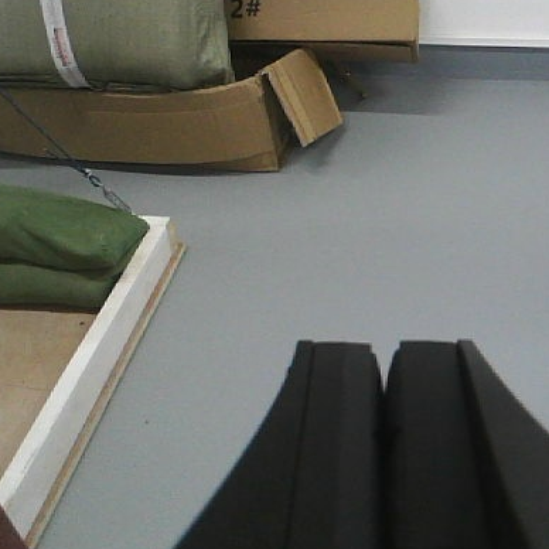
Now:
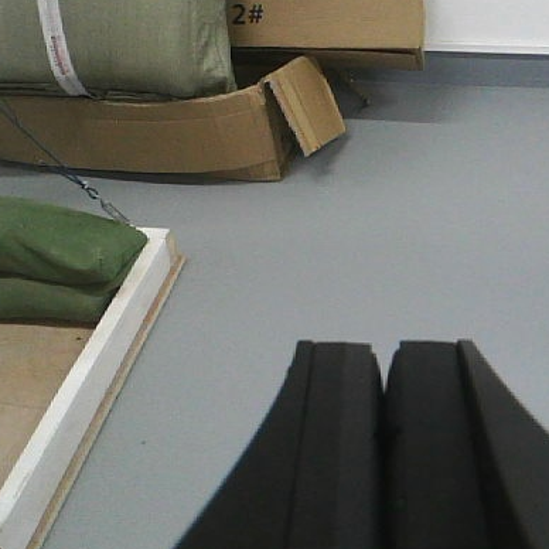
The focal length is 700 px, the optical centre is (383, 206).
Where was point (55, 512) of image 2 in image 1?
[62, 489]
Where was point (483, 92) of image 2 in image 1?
[477, 85]
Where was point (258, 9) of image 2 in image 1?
[255, 2]
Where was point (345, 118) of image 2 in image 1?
[342, 110]
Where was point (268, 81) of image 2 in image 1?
[265, 73]
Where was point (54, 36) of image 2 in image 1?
[56, 28]
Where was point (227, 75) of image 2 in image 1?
[225, 67]
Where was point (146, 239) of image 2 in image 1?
[147, 227]
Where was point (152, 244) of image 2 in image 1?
[153, 231]
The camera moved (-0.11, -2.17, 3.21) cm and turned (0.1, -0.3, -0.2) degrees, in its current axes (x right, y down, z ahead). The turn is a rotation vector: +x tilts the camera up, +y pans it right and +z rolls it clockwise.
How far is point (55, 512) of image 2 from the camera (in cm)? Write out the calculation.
Same point in image 1: (62, 489)
Lens distortion: small
Corrected for the turn = (62, 489) rotated by (-0.1, 0.3, 0.2) degrees = (65, 489)
Parallax in y = 489 - 512 = -23 px
Pixels from centre = 489 - 206 = 283 px
Depth = (focal length × move down - pixels from centre × move ahead) / parallax = (700 × (-2.17) - 283 × 3.21) / (-23) = (-1519 - 908.43) / (-23) = -2427.43 / (-23) = 105.5 cm
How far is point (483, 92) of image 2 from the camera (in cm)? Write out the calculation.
Same point in image 1: (477, 85)
Lens distortion: small
Corrected for the turn = (477, 85) rotated by (-0.1, 0.3, 0.2) degrees = (481, 87)
Parallax in y = 87 - 92 = -5 px, too small to triangulate
Depth by eye ≈ 210.0 cm
